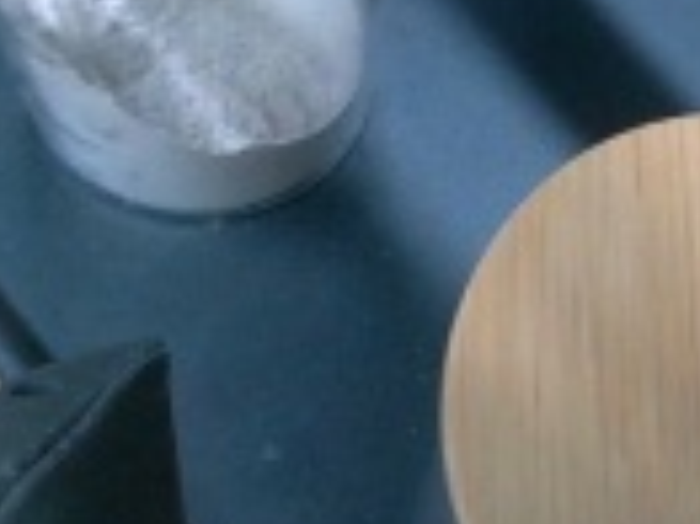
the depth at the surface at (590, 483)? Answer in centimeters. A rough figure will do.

11 centimeters

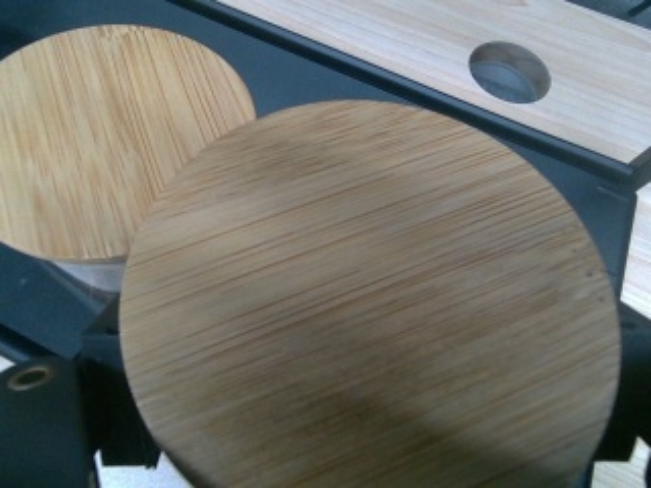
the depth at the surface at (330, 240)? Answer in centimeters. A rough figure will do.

6 centimeters

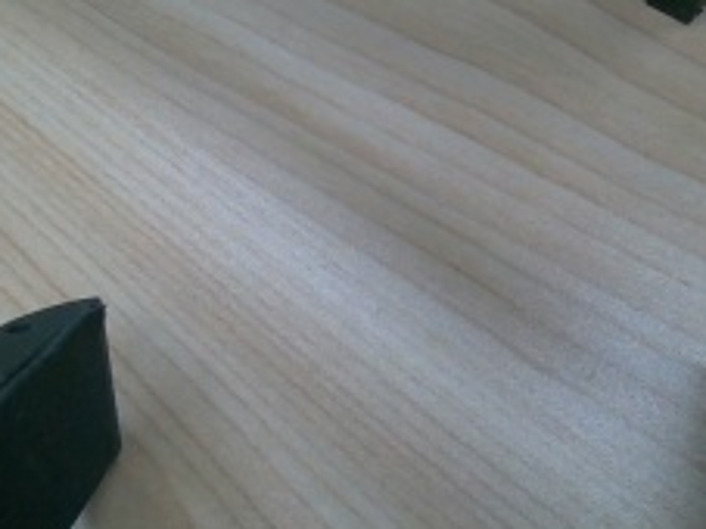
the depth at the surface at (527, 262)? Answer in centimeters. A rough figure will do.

11 centimeters

